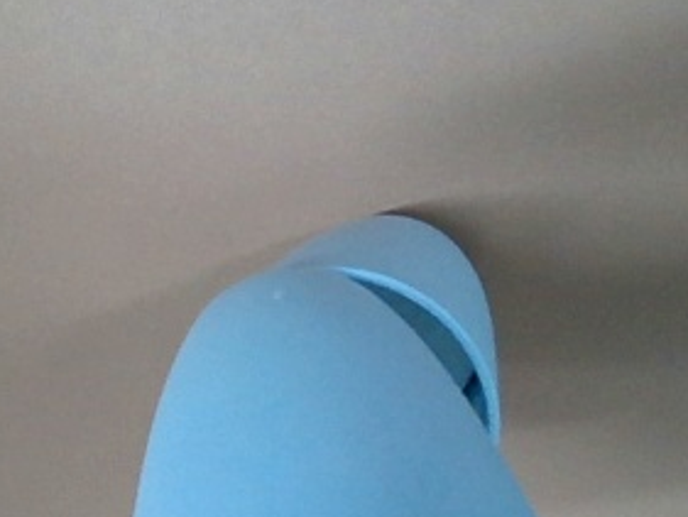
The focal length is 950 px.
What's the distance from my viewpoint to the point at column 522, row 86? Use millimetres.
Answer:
309 mm
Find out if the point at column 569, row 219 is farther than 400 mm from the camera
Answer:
no
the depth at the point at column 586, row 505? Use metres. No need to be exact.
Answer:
0.35 m
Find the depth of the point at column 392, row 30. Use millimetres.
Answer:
310 mm
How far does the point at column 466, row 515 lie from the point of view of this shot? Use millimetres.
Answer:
130 mm
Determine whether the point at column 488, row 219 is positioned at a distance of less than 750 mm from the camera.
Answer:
yes
